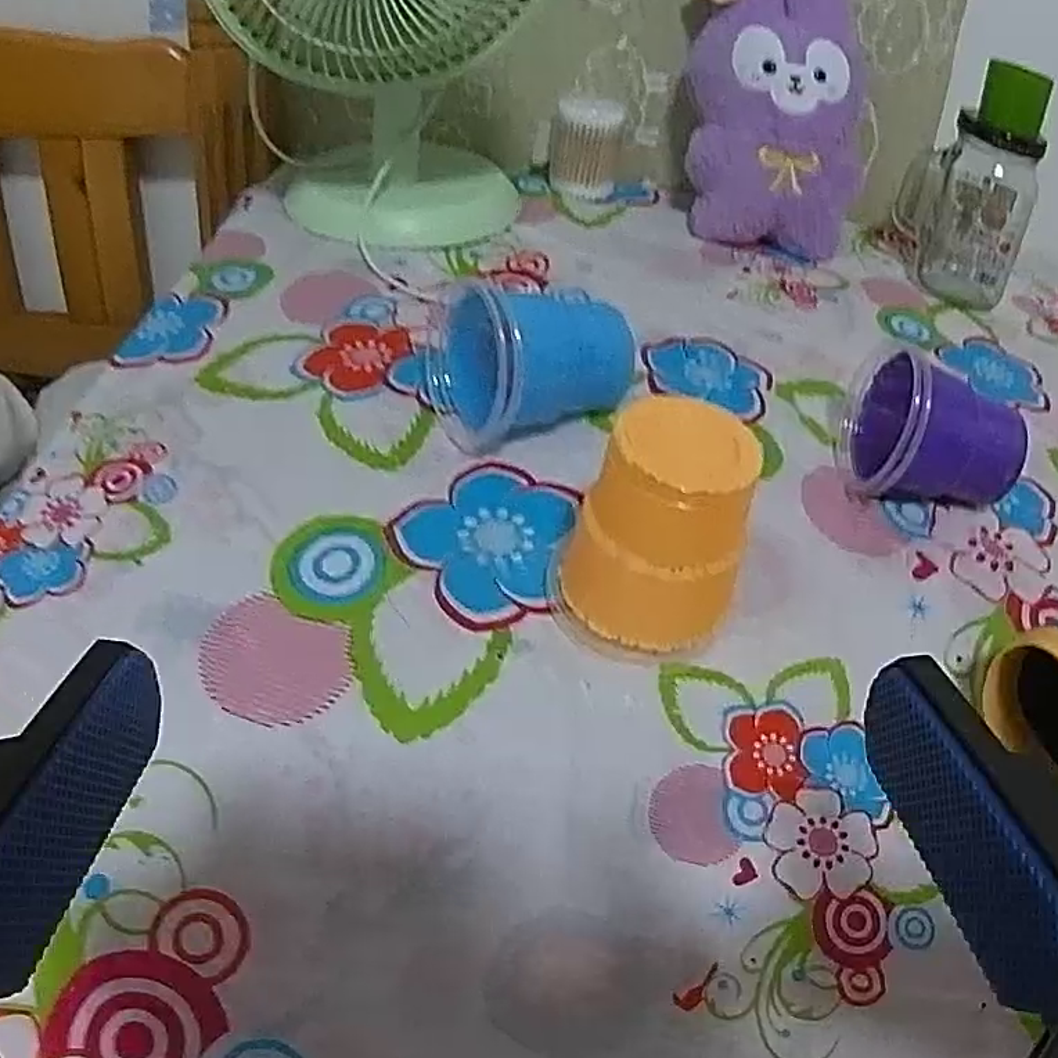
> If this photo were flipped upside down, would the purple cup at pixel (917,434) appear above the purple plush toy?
yes
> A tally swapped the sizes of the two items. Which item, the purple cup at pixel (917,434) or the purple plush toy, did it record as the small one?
the purple plush toy
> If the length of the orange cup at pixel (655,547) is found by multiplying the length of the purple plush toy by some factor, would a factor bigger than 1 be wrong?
yes
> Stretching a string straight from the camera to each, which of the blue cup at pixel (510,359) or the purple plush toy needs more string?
the purple plush toy
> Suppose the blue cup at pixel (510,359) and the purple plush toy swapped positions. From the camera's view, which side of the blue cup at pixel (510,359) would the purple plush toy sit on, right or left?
left
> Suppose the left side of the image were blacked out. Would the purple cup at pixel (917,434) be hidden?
no
